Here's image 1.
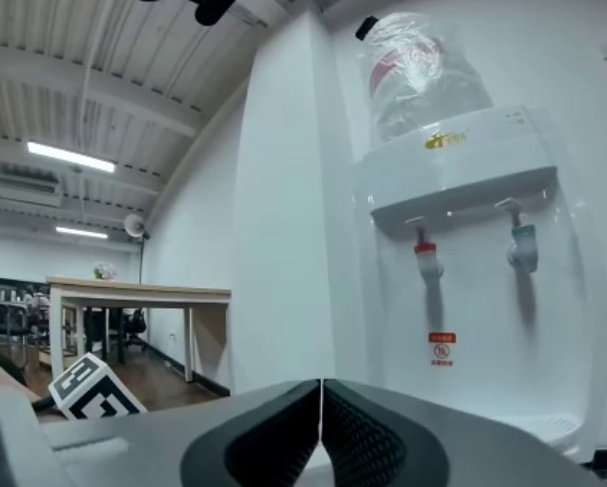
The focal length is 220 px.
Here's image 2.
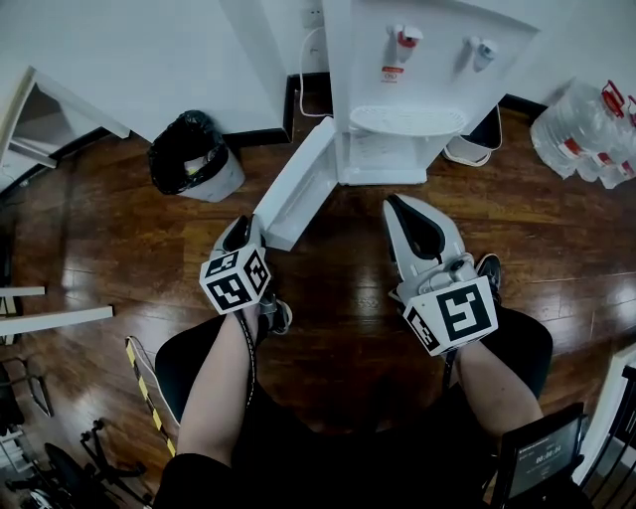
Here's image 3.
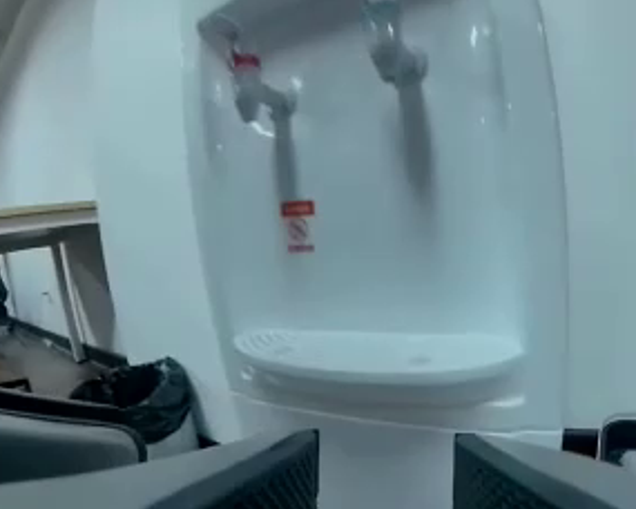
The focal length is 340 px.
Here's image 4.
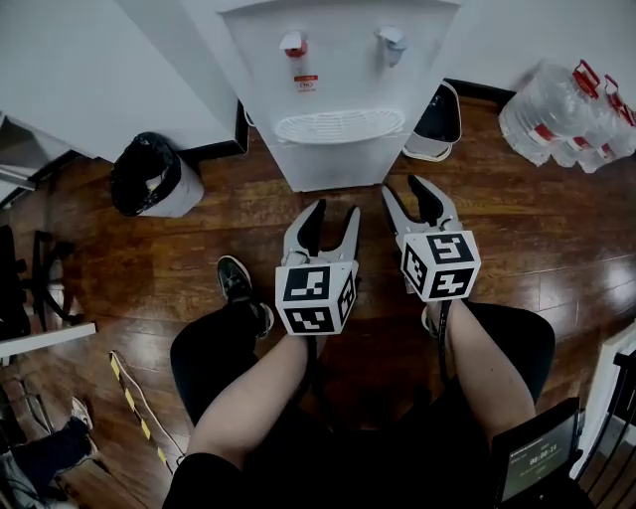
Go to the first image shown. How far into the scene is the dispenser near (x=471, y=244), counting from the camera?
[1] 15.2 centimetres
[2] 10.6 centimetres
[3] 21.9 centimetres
[3] 21.9 centimetres
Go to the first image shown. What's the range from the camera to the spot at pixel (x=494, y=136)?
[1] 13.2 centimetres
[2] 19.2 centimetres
[2] 19.2 centimetres
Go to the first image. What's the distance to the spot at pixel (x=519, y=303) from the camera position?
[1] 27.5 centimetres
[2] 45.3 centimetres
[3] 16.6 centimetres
[3] 16.6 centimetres
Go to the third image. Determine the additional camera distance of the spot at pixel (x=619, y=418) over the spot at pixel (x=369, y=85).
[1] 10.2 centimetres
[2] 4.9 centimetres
[1] 10.2 centimetres
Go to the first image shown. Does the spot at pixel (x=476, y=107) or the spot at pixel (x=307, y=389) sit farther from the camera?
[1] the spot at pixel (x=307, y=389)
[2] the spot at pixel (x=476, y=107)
[2] the spot at pixel (x=476, y=107)
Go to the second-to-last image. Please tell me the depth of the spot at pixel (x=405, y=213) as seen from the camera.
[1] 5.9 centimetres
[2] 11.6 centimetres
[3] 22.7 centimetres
[3] 22.7 centimetres
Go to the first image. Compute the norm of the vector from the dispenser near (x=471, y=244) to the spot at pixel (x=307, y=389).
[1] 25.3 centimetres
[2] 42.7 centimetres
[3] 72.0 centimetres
[1] 25.3 centimetres
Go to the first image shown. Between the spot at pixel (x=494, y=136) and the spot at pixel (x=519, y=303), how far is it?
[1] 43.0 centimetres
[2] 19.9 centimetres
[2] 19.9 centimetres
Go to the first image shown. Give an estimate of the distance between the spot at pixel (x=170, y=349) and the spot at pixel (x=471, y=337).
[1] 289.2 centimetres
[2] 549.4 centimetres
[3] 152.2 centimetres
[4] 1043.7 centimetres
[1] 289.2 centimetres
